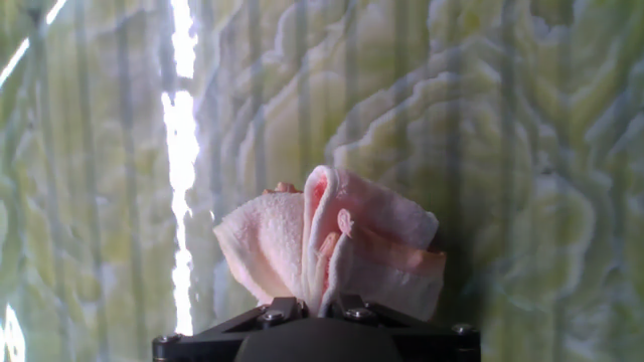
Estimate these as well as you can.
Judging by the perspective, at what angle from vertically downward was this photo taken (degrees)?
12°

